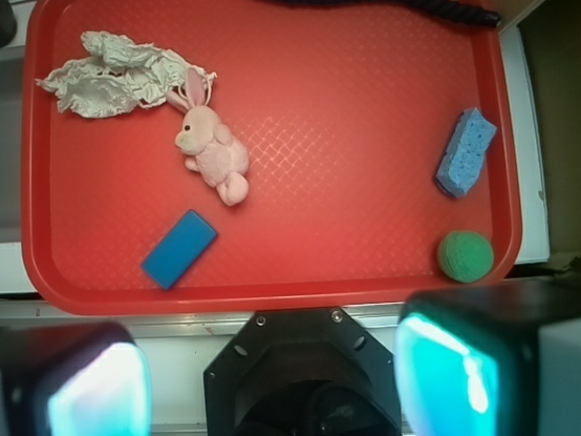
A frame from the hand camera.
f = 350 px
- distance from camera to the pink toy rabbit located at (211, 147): 268 mm.
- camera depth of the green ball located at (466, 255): 276 mm.
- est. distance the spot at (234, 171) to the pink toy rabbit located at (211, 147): 26 mm.
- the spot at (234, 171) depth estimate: 272 mm.
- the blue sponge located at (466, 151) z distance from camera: 297 mm.
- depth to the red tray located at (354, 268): 298 mm.
